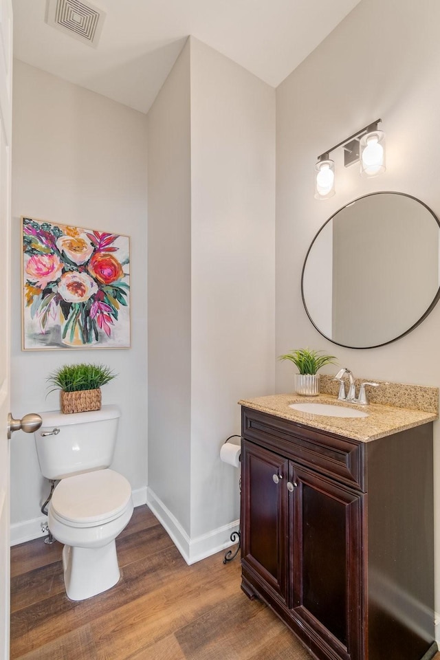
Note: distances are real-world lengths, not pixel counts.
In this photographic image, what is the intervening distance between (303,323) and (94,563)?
161 cm

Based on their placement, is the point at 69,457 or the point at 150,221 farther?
the point at 150,221

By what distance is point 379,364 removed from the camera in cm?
145

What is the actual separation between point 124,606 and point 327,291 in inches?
70.2

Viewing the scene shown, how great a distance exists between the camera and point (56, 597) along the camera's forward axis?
146 centimetres

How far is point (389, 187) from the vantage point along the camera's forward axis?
1428 millimetres

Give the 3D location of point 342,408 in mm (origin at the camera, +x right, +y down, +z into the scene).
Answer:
(550, 353, 1421)

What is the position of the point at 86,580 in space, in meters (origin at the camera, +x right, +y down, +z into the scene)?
(-0.62, 1.16, 1.47)

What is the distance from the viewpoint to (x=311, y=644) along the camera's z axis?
1.15 m

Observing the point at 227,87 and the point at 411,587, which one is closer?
the point at 411,587

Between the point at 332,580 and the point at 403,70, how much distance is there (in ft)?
6.68

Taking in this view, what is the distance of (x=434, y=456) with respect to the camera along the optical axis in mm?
1246

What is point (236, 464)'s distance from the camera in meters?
1.62

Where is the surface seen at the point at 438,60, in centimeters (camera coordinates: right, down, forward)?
(86, -106, 125)

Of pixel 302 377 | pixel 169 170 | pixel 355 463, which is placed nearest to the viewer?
pixel 355 463

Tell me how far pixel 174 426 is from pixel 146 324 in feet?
2.58

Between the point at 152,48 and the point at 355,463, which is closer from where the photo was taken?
the point at 355,463

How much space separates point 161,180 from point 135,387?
1.42m

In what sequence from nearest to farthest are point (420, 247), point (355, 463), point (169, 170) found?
1. point (355, 463)
2. point (420, 247)
3. point (169, 170)

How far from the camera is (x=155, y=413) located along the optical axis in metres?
2.18

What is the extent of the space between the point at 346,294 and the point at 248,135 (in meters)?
1.17

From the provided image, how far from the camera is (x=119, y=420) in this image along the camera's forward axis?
2199mm

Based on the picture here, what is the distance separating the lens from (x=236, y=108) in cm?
190
